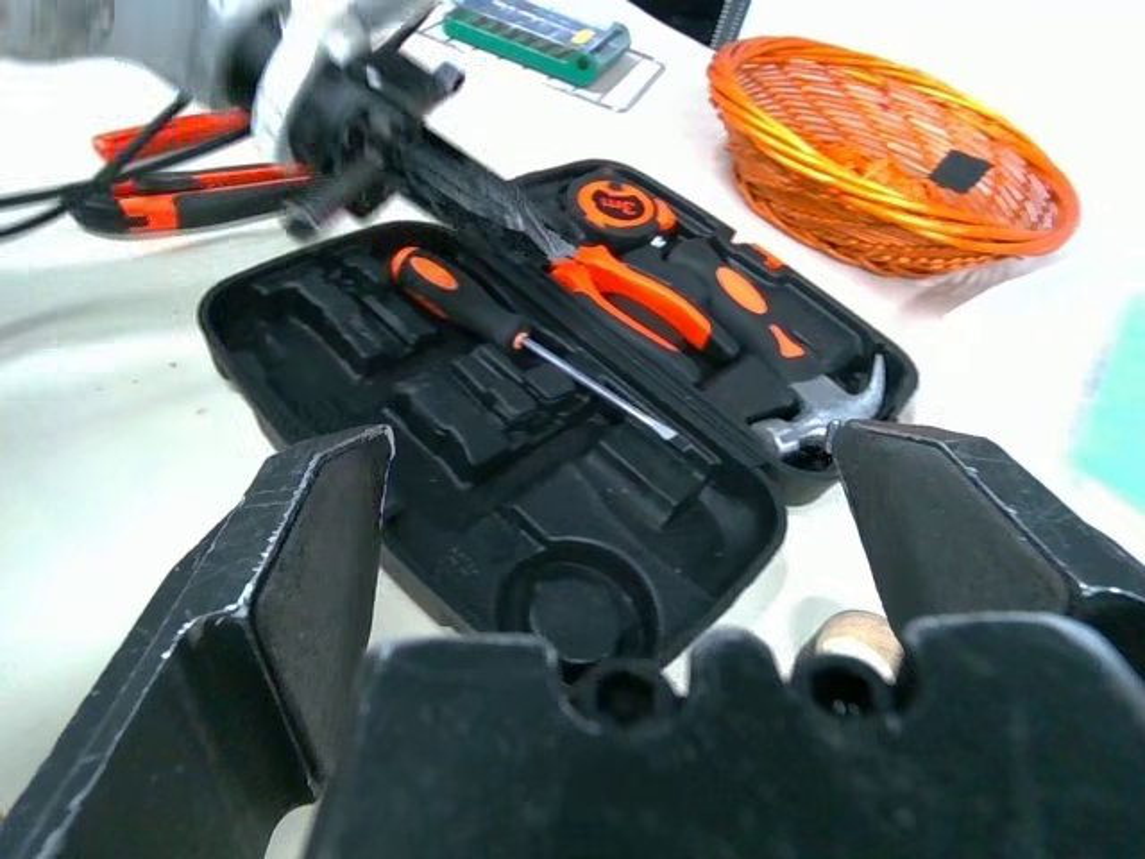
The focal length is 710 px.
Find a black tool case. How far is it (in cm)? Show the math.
Location: (542, 514)
Opposite edges: (200, 318), (766, 560)
Apparent size = √((766 − 200)² + (560 − 318)²) = 616 px
Physical size ≈ 23.7 cm
Depth = focal length × physical size / apparent size = 710 × 23.7 / 616 = 27.3 cm
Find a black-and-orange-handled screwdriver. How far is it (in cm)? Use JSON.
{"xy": [426, 278], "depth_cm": 32.8}
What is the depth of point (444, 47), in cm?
56.9
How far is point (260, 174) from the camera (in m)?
0.373
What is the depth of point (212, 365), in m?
0.298
